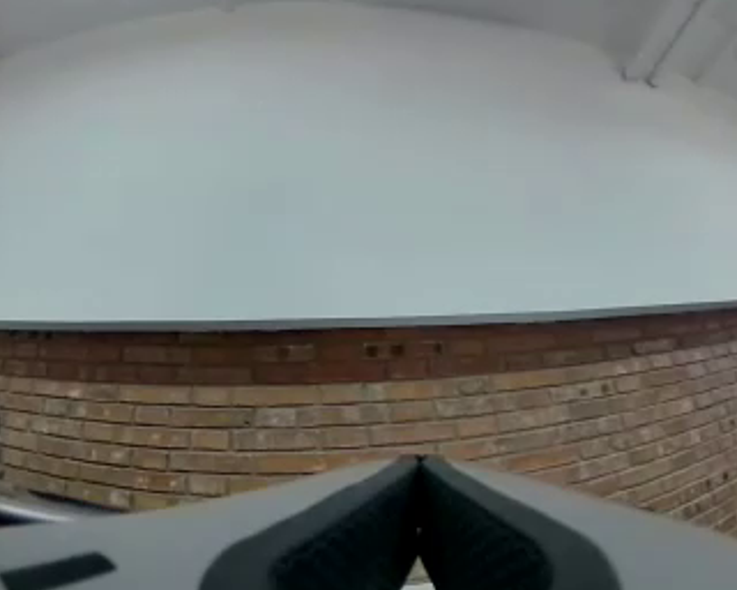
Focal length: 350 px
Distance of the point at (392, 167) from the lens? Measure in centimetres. 107.7
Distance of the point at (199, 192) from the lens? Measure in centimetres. 102.6
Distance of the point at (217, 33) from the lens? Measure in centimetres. 139.5
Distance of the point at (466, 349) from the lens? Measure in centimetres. 99.6
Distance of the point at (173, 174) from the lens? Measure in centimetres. 105.4
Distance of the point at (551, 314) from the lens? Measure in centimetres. 91.2
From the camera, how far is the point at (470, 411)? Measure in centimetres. 92.5
